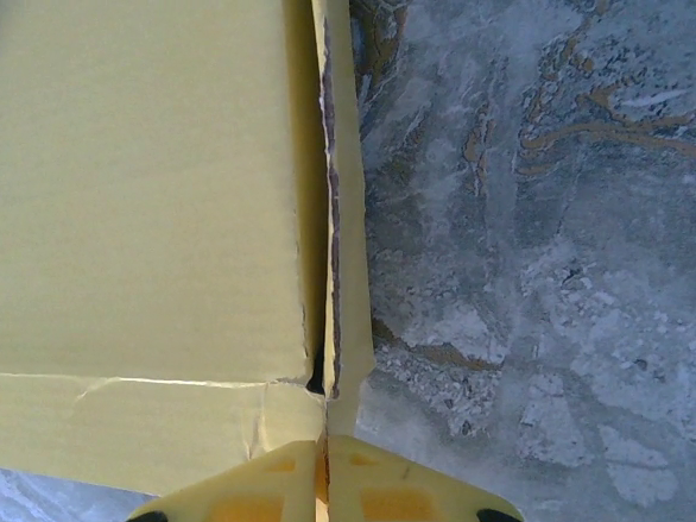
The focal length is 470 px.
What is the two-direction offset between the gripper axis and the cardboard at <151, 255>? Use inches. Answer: left 1.8 in; up 1.0 in
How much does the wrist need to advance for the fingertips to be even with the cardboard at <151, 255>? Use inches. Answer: 1.9 in
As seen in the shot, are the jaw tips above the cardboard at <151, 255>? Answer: no
